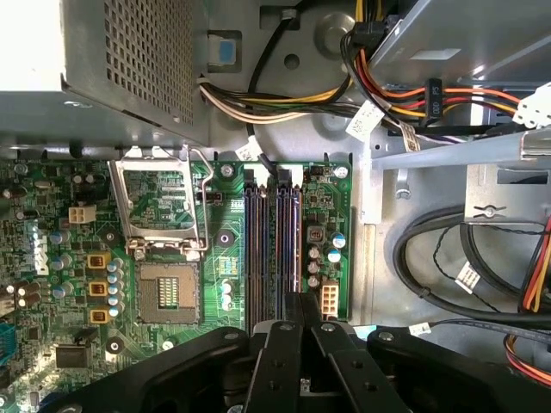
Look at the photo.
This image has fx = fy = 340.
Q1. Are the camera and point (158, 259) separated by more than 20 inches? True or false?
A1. False.

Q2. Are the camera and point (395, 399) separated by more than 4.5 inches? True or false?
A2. False.

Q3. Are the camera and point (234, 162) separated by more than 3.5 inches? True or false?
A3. True.

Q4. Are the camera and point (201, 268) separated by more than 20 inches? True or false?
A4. False.

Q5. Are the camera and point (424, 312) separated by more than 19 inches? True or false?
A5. False.

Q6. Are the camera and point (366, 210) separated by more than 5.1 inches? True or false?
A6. True.

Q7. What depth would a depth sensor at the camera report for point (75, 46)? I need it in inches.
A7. 3.0 inches.

